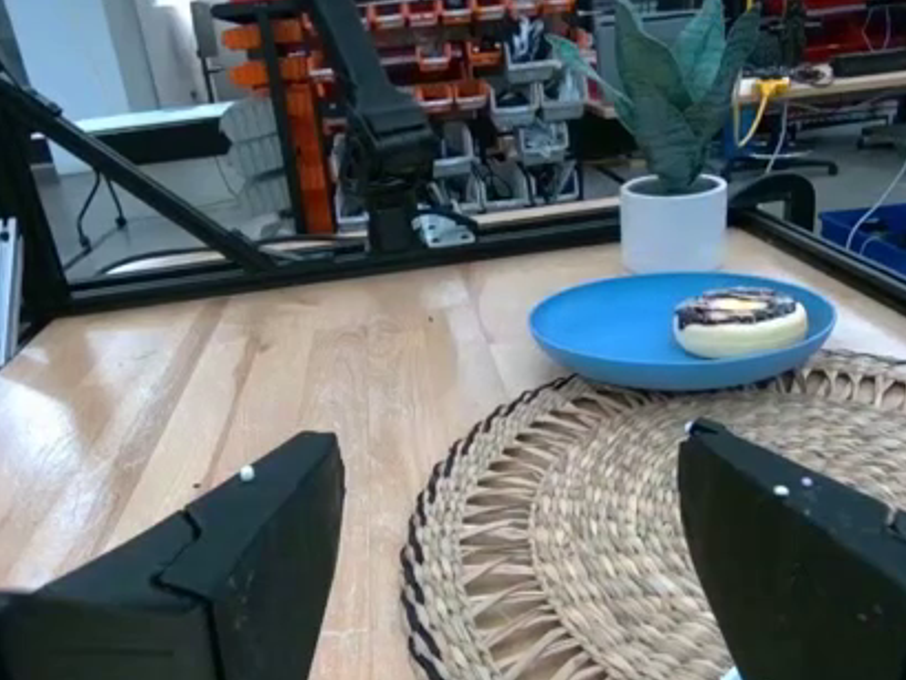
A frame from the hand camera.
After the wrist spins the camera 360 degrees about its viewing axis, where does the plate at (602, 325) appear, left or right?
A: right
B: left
A
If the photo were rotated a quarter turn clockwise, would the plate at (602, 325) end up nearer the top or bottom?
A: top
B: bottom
B
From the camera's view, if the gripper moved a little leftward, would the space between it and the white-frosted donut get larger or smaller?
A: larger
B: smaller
A
